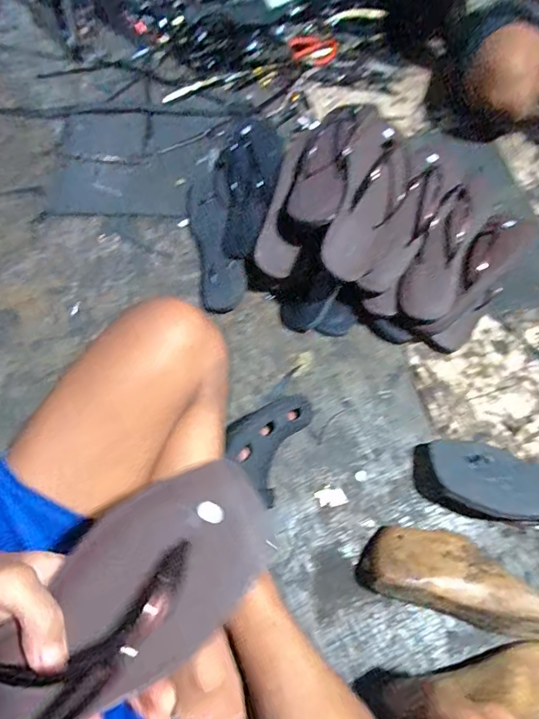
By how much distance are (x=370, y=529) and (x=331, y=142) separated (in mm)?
531

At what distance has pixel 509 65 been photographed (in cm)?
75.2

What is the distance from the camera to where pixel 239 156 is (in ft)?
2.402

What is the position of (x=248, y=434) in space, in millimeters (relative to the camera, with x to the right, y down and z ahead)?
(-24, 85, 508)

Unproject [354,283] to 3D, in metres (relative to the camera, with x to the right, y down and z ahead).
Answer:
(0.119, -0.107, 0.625)

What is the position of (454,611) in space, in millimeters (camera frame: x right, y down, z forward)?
(211, 288, 509)

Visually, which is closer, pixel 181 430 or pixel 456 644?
pixel 181 430

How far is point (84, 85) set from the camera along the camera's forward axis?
0.923 metres

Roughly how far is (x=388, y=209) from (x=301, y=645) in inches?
20.56

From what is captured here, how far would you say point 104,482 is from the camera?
1.272 feet

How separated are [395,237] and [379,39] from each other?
0.645m

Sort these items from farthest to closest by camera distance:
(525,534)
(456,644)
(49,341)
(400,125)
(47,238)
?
(400,125), (47,238), (49,341), (525,534), (456,644)

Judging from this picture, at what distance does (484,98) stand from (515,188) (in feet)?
0.579

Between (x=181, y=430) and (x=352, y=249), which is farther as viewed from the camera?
(x=352, y=249)

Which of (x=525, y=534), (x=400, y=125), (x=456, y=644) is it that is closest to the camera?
(x=456, y=644)

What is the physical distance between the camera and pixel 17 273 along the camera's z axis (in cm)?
71.9

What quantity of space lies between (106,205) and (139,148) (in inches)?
5.49

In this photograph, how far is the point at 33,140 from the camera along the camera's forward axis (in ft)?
2.837

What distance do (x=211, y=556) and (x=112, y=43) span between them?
1.101m

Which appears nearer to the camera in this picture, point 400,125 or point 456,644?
point 456,644

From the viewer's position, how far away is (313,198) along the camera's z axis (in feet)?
2.001

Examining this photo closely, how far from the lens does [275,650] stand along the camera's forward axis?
16.83 inches

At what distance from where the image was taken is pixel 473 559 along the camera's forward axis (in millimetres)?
515
